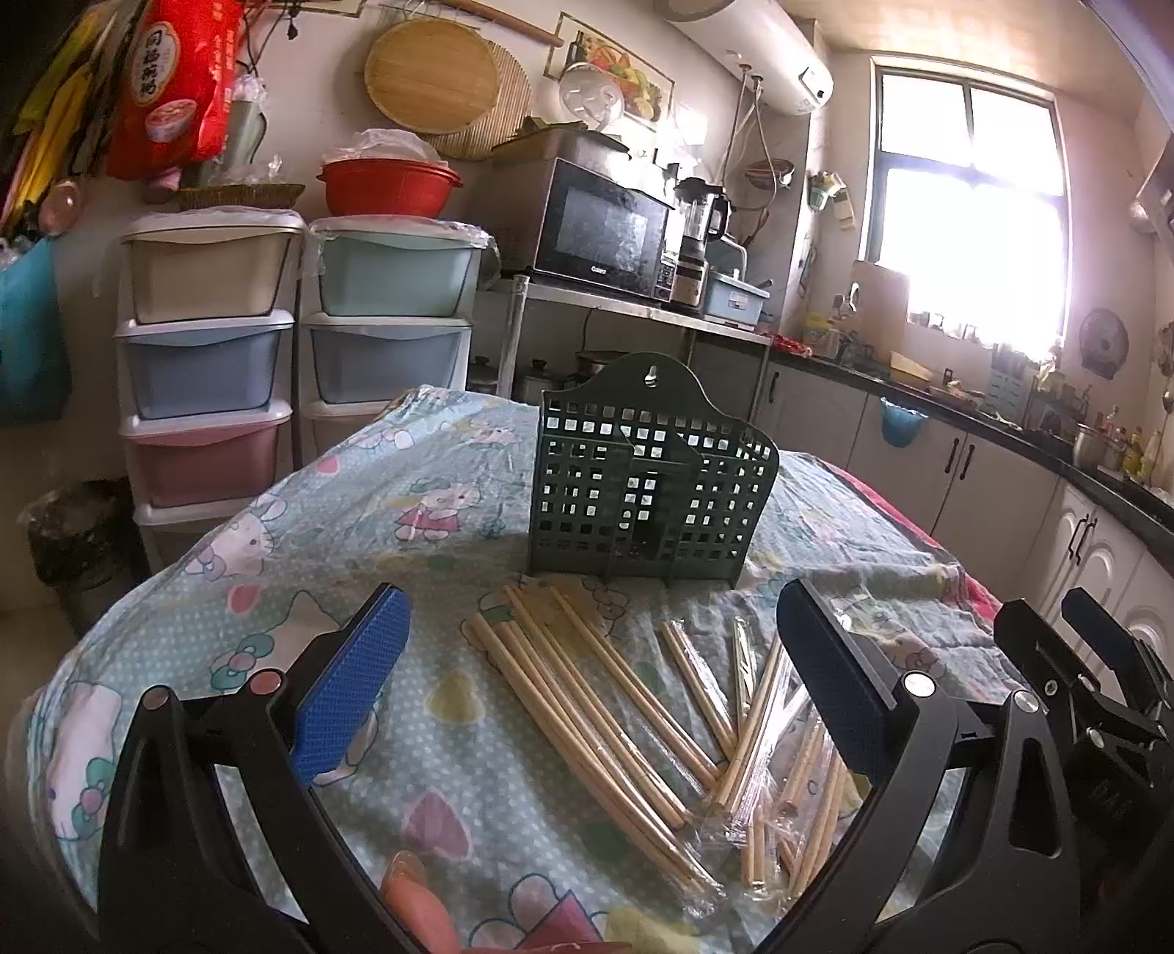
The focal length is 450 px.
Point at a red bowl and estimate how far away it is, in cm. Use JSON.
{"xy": [360, 187], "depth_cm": 61.8}
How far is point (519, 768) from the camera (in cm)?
16.9
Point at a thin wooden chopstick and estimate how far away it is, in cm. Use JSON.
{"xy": [679, 740], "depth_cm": 19.7}
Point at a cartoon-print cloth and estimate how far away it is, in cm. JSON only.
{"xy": [422, 501], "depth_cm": 39.2}
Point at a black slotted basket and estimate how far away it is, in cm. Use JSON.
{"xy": [650, 481], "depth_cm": 32.7}
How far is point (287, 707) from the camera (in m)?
0.060
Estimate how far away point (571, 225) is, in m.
0.866
